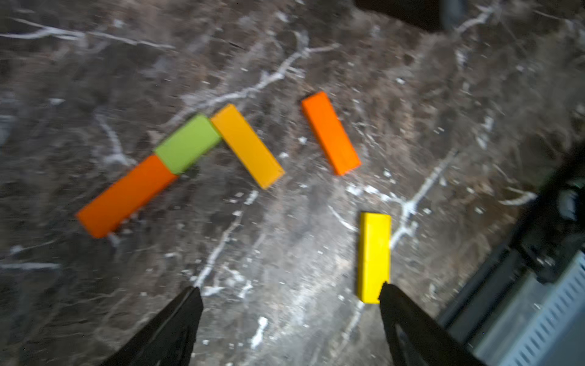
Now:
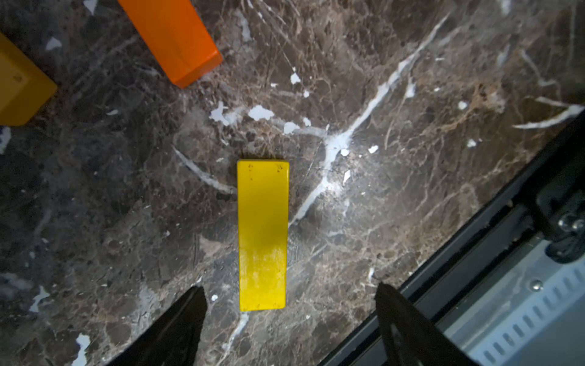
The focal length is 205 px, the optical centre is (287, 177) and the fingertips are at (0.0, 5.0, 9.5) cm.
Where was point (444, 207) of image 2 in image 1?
[470, 247]
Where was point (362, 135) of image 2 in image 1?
[421, 203]
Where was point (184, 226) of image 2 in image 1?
[329, 249]
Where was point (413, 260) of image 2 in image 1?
[456, 282]
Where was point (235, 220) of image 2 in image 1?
[356, 247]
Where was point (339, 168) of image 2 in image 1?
[410, 220]
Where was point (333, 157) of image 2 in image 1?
[406, 214]
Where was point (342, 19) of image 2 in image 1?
[407, 148]
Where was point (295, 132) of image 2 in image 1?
[387, 199]
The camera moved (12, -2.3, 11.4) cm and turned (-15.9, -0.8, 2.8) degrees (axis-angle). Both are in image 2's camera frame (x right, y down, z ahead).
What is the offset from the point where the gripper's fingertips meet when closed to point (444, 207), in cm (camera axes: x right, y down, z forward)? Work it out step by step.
Match in image 1: (470, 247)
Lens distortion: small, but non-square pixels can throw off triangulation
Depth by eye ~ 15.1 cm
Right of the camera ~ 11.6 cm
Down from the camera ~ 2.0 cm
Offset = (right, down, depth) - fingertips = (11.6, 2.0, 15.1) - (0.0, 5.0, 9.5) = (11.6, -3.0, 5.6) cm
Between the fingers? no
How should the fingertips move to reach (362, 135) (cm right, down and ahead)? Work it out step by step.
Match in image 1: (421, 203)
Lens distortion: small
Without the rotation = (421, 203) rotated by (15.9, 0.8, -2.8) degrees = (426, 139)
Parallax in x = 426 - 362 = 64 px
Pixels from centre = 426 - 287 = 139 px
Depth = (focal length * move right - pixels from centre * move ahead) / parallax = (205 * 12 - 139 * 11.4) / 64 = (2460 - 1584.6) / 64 = 875.4 / 64 = 13.7 cm
Right of the camera ~ 5.1 cm
Down from the camera ~ -2.6 cm
Offset = (right, down, depth) - fingertips = (5.1, -2.6, 13.7) - (0.0, 5.0, 9.5) = (5.1, -7.6, 4.2) cm
Between the fingers? no
